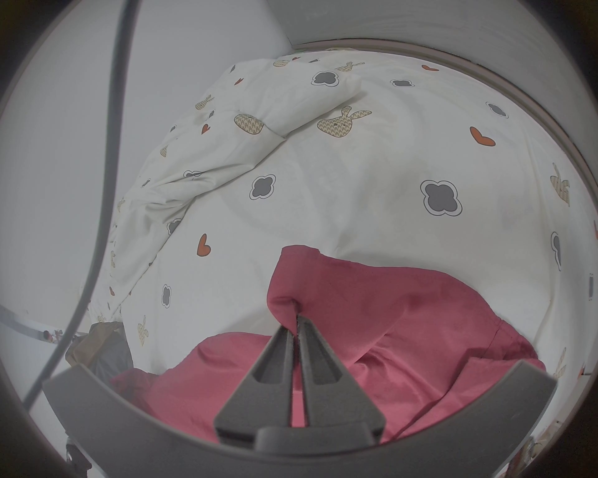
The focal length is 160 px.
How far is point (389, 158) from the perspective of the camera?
0.166 metres

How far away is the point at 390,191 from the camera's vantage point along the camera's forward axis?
0.509 feet

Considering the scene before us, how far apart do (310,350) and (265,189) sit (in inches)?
8.25

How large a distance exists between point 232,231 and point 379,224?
193 mm

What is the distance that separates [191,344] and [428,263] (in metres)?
0.330

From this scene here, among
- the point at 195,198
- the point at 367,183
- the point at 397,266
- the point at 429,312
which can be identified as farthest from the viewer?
the point at 195,198

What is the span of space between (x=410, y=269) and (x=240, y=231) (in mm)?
207

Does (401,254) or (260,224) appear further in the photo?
(260,224)

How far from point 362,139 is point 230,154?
0.647 feet

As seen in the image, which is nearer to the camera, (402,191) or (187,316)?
(402,191)

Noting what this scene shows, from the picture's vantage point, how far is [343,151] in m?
0.195

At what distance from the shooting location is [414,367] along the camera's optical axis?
0.304ft

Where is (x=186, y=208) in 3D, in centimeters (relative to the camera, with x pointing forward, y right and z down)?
(30.5, -24.5, -6.6)

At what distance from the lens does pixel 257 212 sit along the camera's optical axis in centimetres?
21.8

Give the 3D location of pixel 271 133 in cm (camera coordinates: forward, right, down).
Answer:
(21.5, -4.0, -15.9)

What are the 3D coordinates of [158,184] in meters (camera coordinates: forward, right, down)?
(0.254, -0.287, -0.112)

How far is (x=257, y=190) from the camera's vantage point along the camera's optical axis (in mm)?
232

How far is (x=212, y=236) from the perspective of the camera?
0.797ft

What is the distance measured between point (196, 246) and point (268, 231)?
152mm

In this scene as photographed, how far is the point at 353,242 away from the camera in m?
0.155

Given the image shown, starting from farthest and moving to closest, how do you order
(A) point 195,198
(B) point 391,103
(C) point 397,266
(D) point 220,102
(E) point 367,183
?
(D) point 220,102
(A) point 195,198
(B) point 391,103
(E) point 367,183
(C) point 397,266

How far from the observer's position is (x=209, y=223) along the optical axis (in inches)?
10.09
